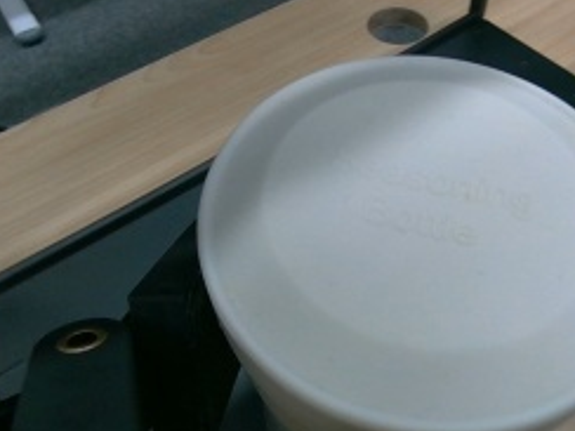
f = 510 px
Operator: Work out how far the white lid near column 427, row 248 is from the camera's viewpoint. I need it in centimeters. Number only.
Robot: 6.7
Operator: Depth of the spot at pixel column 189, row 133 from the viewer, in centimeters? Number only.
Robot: 36.3
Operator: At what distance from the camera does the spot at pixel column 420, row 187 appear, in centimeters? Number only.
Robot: 7.3
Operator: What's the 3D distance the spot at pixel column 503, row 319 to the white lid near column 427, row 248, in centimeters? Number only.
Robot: 1.3
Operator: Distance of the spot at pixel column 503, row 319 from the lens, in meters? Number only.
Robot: 0.060
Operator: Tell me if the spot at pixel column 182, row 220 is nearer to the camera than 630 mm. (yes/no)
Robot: Yes.
